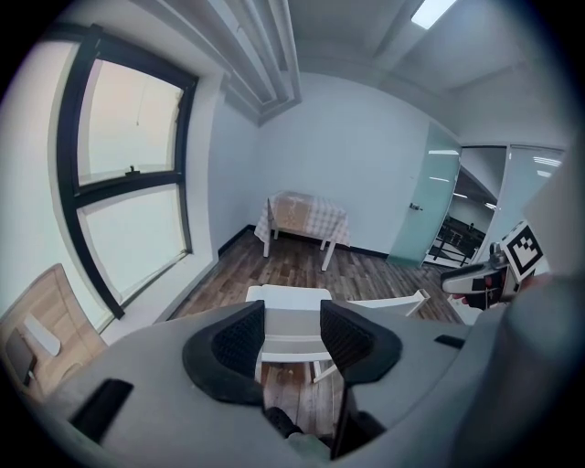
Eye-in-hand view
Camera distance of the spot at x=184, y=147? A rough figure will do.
0.8 metres
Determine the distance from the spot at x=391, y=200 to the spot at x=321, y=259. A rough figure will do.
1.4 metres
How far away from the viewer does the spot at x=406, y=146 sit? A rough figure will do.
1.4 metres
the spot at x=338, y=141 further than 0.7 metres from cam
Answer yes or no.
yes
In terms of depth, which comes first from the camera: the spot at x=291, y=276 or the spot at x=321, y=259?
the spot at x=291, y=276
